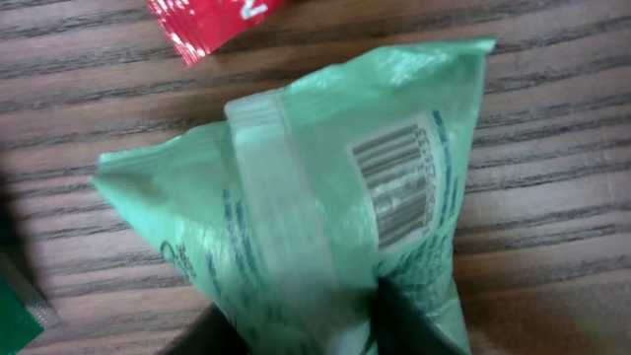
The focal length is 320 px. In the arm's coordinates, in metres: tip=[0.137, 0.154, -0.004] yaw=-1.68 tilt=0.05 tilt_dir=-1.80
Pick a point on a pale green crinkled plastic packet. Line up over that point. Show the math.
Pale green crinkled plastic packet: pixel (351, 139)
Going straight down, the gripper lands at: (310, 268)
Error right in the picture ≈ 0.007 m
Error up in the picture ≈ 0.051 m
Picture right, in the arm's axes = (cos(yaw), sin(yaw)) = (cos(-1.68), sin(-1.68)) = (-0.109, -0.994)
Picture up, in the arm's axes = (-sin(yaw), cos(yaw)) = (0.994, -0.109)
Move = error right × picture right + error up × picture up = 0.007 × (-0.109, -0.994) + 0.051 × (0.994, -0.109) = (0.050, -0.013) m
Goal = tip + move = (0.137, 0.154) + (0.050, -0.013) = (0.187, 0.141) m
Length of the move = √(0.050² + (-0.013)²) = 0.052 m
Already lined up (within 0.02 m)? 0.052 ≥ 0.02, so no
